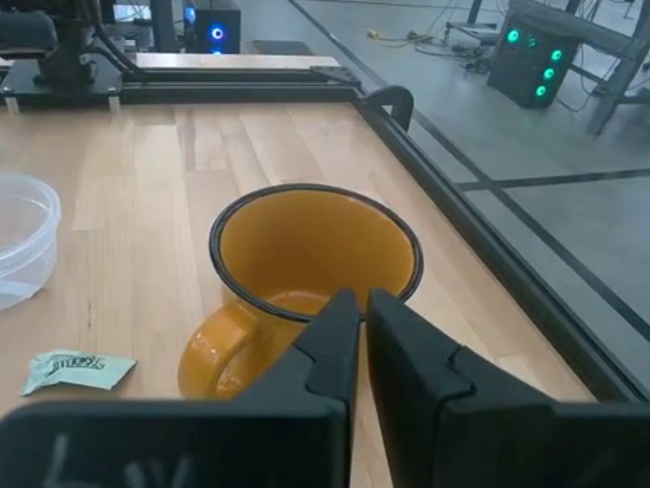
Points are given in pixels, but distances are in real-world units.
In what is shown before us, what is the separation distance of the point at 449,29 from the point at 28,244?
4.700 m

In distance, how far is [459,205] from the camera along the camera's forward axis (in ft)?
1.421

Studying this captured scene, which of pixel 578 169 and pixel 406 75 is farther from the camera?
pixel 406 75

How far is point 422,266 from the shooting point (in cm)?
23.1

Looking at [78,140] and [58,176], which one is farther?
[78,140]

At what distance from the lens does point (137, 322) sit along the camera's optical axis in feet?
0.985

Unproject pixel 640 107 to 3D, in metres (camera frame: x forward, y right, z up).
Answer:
(3.439, 2.395, 1.036)

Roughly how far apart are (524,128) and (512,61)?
0.726 meters

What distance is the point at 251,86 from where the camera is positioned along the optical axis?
23.78 inches

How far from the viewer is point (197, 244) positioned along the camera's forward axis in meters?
0.368

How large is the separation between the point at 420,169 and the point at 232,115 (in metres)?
0.245

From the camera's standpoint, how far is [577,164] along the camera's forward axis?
2.622m

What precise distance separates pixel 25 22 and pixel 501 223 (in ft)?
6.612

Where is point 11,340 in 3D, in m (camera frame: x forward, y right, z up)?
(0.276, -0.196, -0.060)

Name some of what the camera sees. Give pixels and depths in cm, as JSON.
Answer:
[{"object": "amber cup", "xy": [293, 268], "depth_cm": 29.5}]

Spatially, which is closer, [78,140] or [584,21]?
[78,140]

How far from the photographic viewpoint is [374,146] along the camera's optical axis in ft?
1.783

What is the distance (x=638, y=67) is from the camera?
293.2 centimetres
